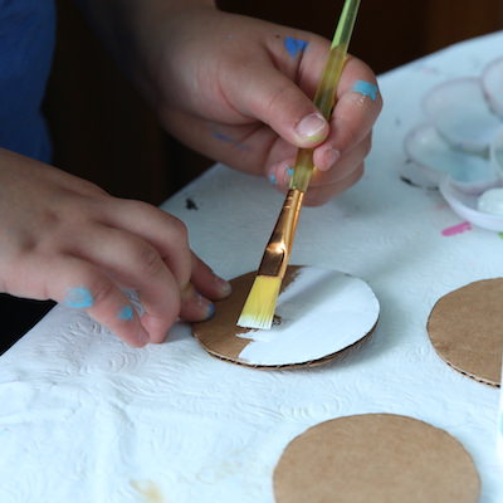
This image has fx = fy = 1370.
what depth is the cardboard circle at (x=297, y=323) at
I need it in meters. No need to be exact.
Around 0.64 meters

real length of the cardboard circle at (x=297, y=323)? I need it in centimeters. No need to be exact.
Around 9 centimeters

